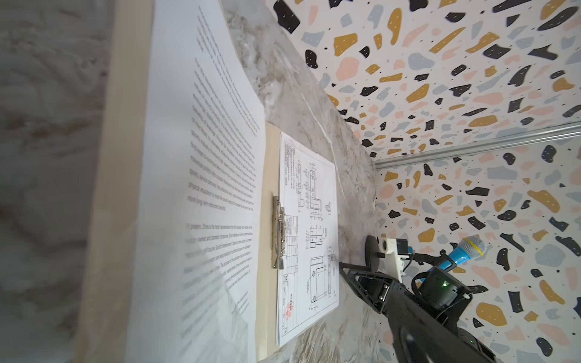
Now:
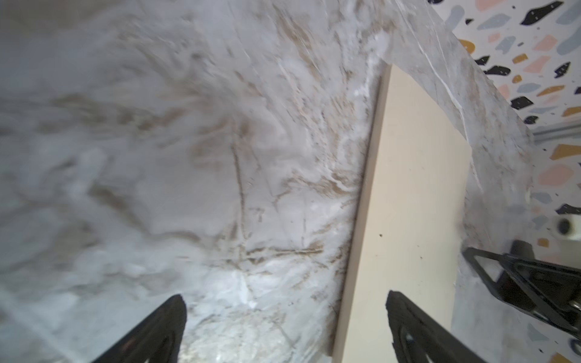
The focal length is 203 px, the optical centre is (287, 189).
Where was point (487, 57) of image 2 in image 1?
[346, 110]
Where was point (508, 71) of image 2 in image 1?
[358, 121]
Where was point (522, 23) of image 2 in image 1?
[361, 94]
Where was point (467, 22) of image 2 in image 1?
[332, 85]
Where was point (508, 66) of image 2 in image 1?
[357, 118]
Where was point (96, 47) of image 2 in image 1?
out of view
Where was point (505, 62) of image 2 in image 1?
[356, 115]
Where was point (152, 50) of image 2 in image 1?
[50, 59]
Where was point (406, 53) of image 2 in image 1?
[293, 100]
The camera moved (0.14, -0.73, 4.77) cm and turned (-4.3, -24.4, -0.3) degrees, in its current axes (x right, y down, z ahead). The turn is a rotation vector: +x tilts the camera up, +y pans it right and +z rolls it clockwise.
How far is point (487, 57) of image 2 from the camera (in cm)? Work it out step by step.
Match in image 1: (346, 110)
Lens distortion: small, but non-square pixels can throw off triangulation
Estimated depth ≈ 40.9 cm
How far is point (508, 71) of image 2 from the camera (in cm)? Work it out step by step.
Match in image 1: (358, 121)
Lens distortion: small, but non-square pixels can throw off triangulation
Estimated depth ≈ 42.6 cm
